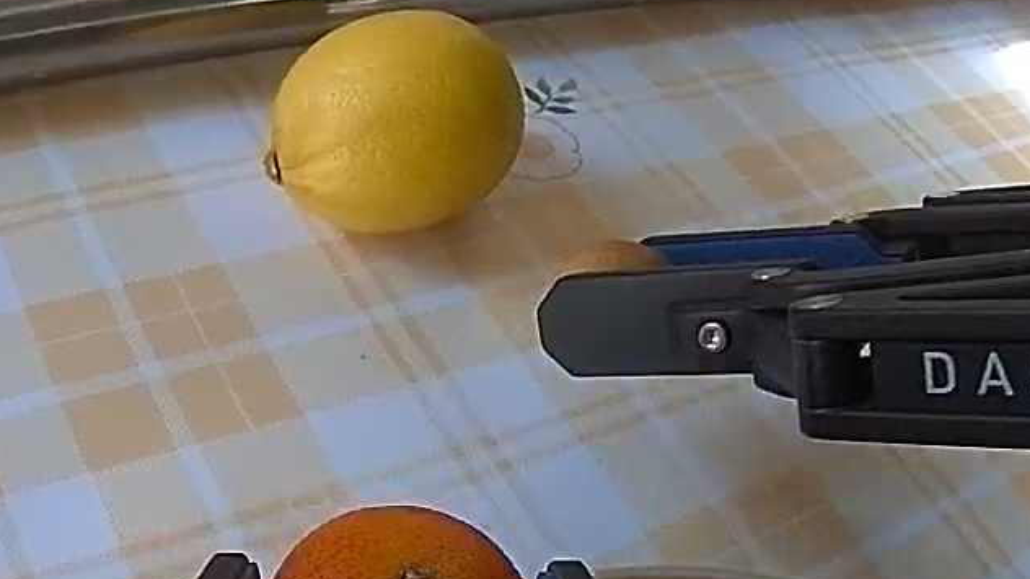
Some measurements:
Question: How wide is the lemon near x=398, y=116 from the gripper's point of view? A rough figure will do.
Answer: I'd put it at 6 cm.

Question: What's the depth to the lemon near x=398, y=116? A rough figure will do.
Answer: It's 28 cm away.

